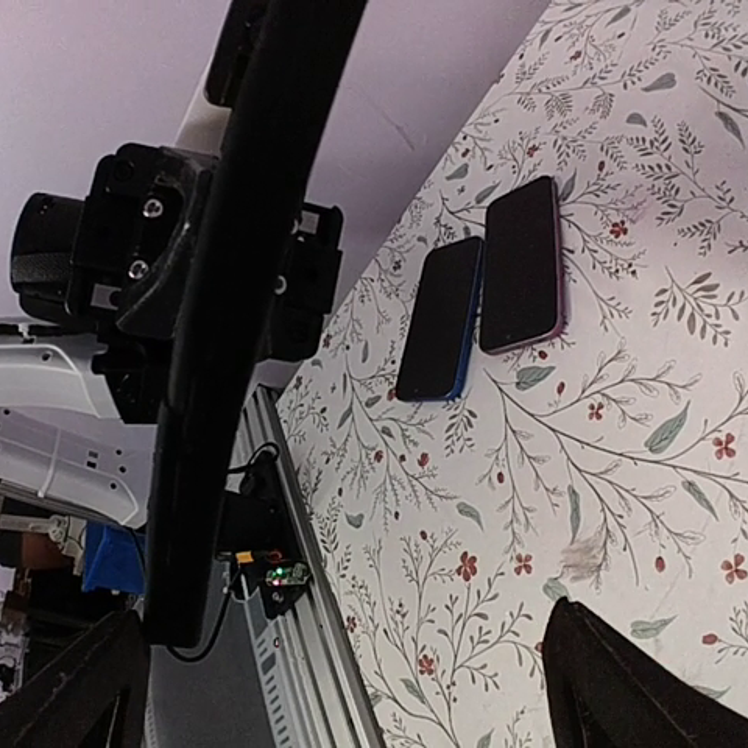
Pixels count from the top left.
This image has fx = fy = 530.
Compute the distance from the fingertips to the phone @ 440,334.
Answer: 0.354 meters
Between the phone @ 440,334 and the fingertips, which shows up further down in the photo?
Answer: the fingertips
